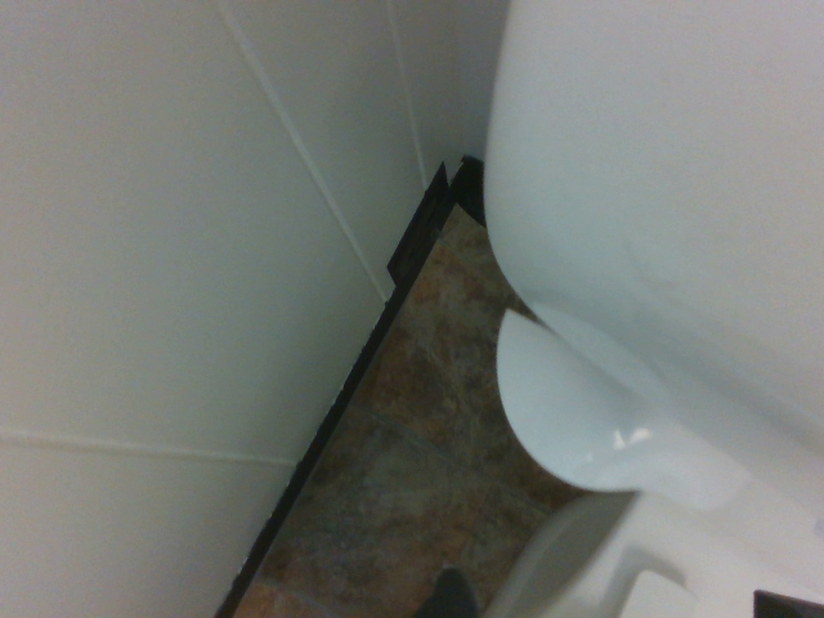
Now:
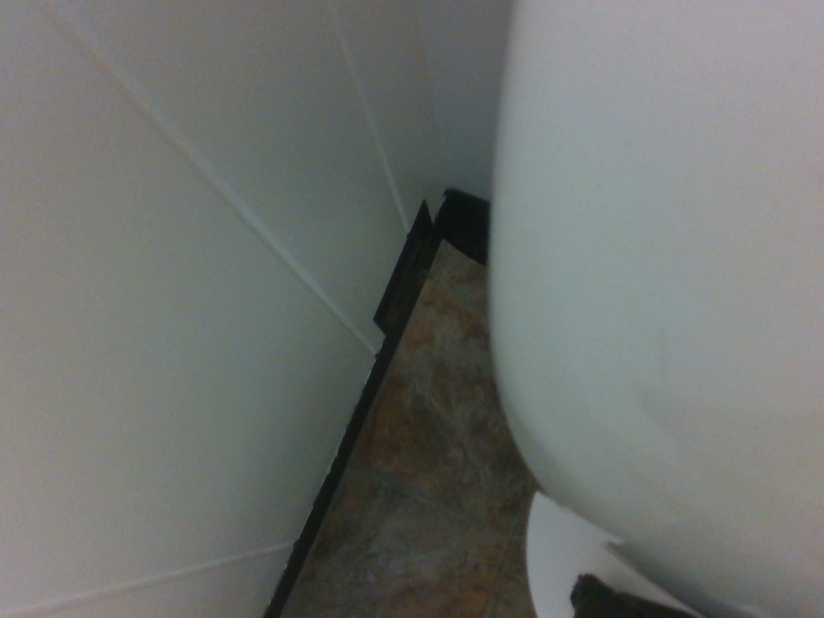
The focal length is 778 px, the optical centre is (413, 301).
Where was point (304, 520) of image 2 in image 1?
[307, 444]
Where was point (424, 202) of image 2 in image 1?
[443, 163]
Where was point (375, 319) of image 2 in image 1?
[388, 268]
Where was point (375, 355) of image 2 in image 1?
[385, 303]
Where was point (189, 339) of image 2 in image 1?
[238, 239]
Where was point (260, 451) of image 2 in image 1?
[280, 362]
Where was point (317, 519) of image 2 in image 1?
[318, 447]
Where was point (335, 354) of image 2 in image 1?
[350, 290]
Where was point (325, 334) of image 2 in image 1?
[344, 267]
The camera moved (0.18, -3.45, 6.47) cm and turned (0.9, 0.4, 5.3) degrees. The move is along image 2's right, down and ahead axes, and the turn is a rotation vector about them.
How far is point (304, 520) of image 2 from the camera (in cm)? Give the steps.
Same point in image 1: (307, 444)
Lens distortion: small
Corrected for the turn = (307, 444) rotated by (-0.9, -0.4, -5.3) degrees = (315, 466)
Shift in y = 466 - 520 = -54 px
Pixels from centre = 466 - 301 = 165 px
Depth = (focal length * move down - pixels from centre * move ahead) / shift = (778 * (-3.45) - 165 * 6.47) / (-54) = (-2684.1 - 1067.55) / (-54) = -3751.65 / (-54) = 69.5 cm
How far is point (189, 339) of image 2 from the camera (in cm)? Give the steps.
Same point in image 1: (238, 239)
Lens distortion: small
Corrected for the turn = (238, 239) rotated by (-0.9, -0.4, -5.3) degrees = (228, 268)
Shift in y = 268 - 339 = -71 px
Pixels from centre = 268 - 301 = -33 px
Depth = (focal length * move down - pixels from centre * move ahead) / shift = (778 * (-3.45) - (-33) * 6.47) / (-71) = (-2684.1 - (-213.51)) / (-71) = -2470.59 / (-71) = 34.8 cm
